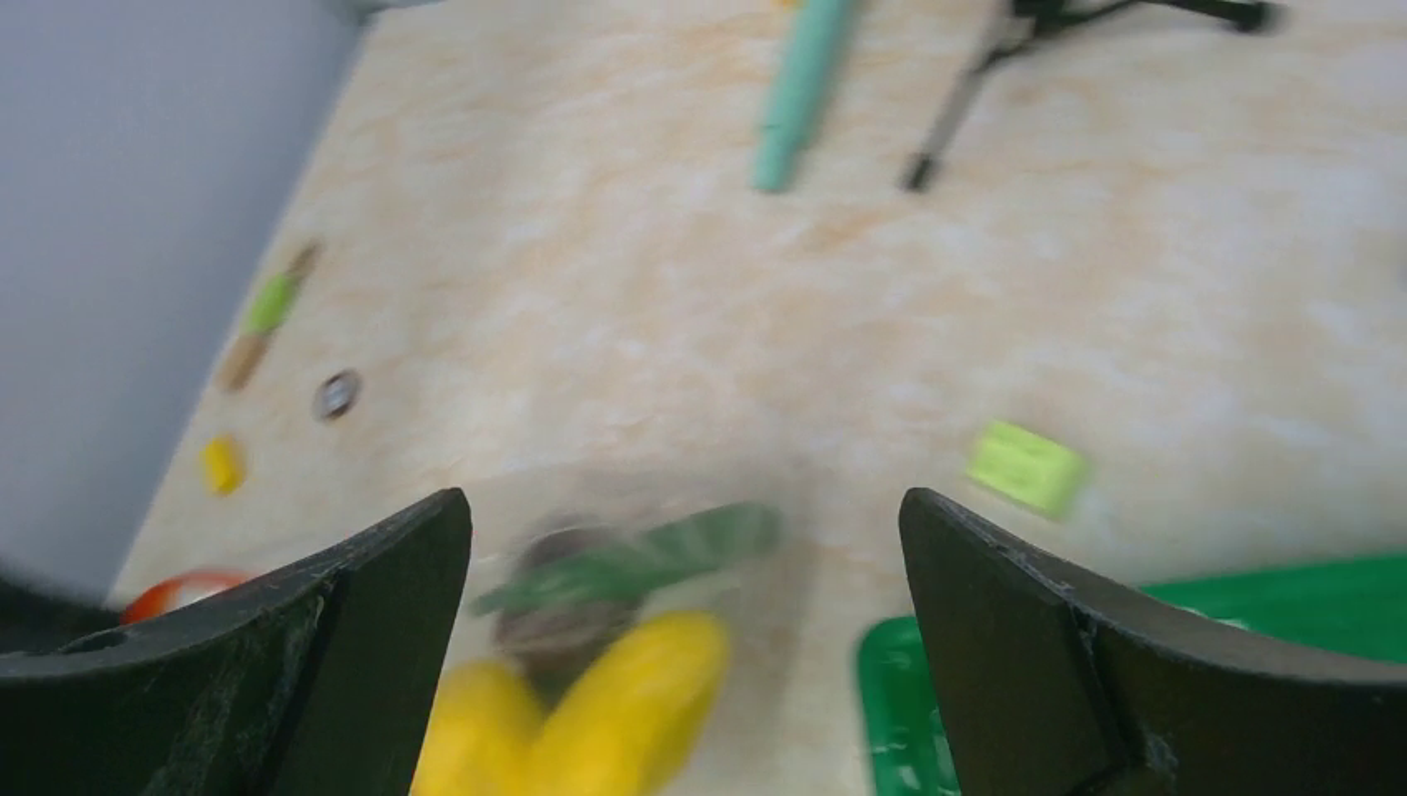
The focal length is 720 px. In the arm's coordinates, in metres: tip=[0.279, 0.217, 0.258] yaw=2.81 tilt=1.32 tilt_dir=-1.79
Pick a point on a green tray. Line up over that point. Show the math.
Green tray: at (1331, 606)
Going straight down, the gripper lands at: (890, 634)
Offset right in the picture: about 0.160 m
Offset up in the picture: about -0.005 m, after correcting for the viewing angle (in raw pixels, the point is above the landing spot)
Picture right, in the arm's axes = (cos(yaw), sin(yaw)) = (cos(2.81), sin(2.81)) = (-0.946, 0.326)
Picture up, in the arm's axes = (-sin(yaw), cos(yaw)) = (-0.326, -0.946)
Move = offset right * picture right + offset up * picture up = 0.160 * (-0.946, 0.326) + (-0.005) * (-0.326, -0.946) = (-0.150, 0.057) m
Goal = tip + move = (0.279, 0.217) + (-0.150, 0.057) = (0.129, 0.274) m
Length of the move = sqrt((-0.150)^2 + 0.057^2) = 0.160 m
Lined up before the move (within 0.02 m)? 0.160 >= 0.02, so no
